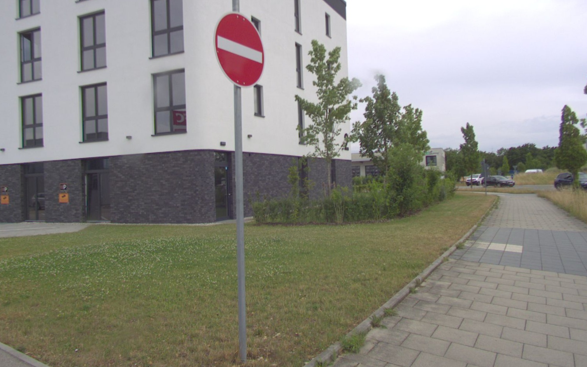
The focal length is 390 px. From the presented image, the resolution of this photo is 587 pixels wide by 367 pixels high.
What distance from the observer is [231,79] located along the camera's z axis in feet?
9.36

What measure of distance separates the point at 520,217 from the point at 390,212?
14.9 feet

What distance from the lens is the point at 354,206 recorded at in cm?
1292

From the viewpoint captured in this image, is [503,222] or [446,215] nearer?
[503,222]

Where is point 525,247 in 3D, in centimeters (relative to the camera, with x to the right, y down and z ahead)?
(469, 125, 829)

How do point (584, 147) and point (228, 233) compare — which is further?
point (584, 147)

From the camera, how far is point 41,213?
18.4m

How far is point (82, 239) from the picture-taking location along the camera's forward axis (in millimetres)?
11737

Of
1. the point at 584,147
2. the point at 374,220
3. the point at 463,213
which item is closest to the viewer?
the point at 374,220

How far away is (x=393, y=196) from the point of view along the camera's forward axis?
15.3 meters

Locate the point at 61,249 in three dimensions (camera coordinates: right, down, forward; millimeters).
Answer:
(-5949, 1646, 9594)

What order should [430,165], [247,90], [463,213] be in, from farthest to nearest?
[430,165] → [247,90] → [463,213]

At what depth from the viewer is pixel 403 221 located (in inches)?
504

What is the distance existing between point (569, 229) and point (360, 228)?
555cm

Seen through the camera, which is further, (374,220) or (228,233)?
(374,220)

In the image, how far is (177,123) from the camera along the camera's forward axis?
15771mm

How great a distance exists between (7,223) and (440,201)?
23.8 meters

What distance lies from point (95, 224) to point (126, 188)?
2510mm

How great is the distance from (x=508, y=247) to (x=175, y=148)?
466 inches

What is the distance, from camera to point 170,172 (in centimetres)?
1540

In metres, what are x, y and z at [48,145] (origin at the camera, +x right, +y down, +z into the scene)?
(-11.74, -1.76, 17.70)

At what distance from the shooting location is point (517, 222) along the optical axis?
13.2m

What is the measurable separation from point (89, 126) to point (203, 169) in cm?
671
